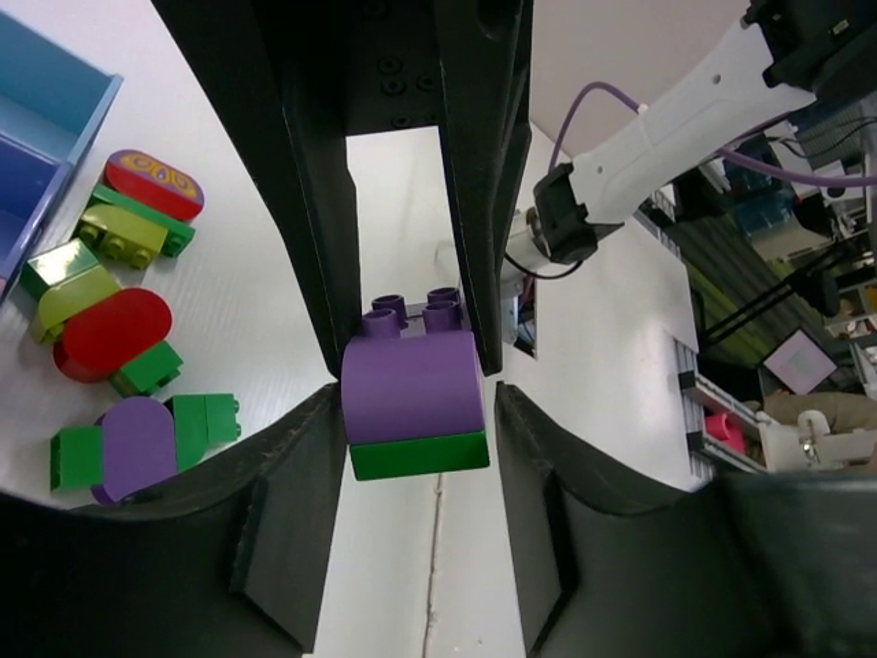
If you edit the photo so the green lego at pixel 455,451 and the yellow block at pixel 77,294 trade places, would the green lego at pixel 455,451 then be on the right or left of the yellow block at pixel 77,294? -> left
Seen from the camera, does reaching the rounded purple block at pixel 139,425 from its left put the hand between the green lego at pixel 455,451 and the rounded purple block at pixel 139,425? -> no
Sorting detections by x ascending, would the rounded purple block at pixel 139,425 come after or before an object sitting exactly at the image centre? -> before
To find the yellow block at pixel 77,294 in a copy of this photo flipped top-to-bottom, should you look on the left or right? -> left
